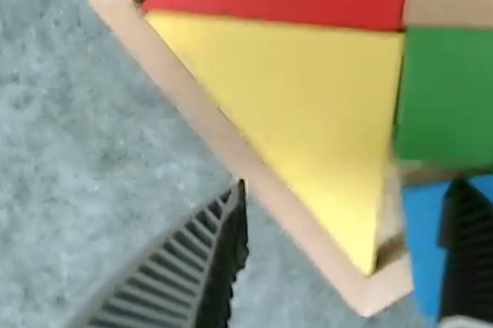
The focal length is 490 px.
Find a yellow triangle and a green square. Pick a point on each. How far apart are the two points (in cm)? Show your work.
Yellow triangle: at (308, 91), depth ≈ 12.7 cm
Green square: at (476, 87), depth ≈ 12.1 cm
Gap across the image ≈ 4.1 cm
Depth gap = 12.7 - 12.1 = 0.6 cm
Straight-line distance = sqrt(gap across the image^2 + depth gap^2) = sqrt(4.1^2 + 0.6^2) = 4.1 cm
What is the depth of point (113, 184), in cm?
14.4
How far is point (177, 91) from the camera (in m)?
0.13
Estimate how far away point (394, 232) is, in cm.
13.7
